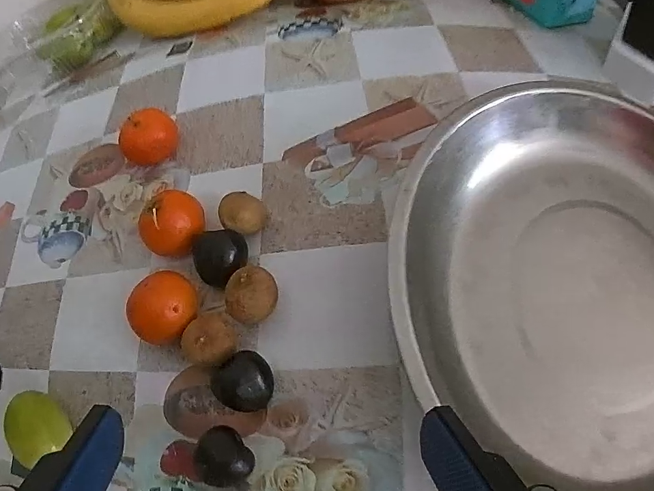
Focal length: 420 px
(1) Do you know how wide the small brown fruit seen at (253, 288) is?
Solution: 2.4 centimetres.
(2) How far does the camera sit from the small dark fruit seen at (219, 251)?
A: 34.9 centimetres
B: 19.9 centimetres
C: 61.1 centimetres
Solution: B
(3) What's the depth to the large steel bowl?
A: 16.3 centimetres
B: 30.3 centimetres
Solution: A
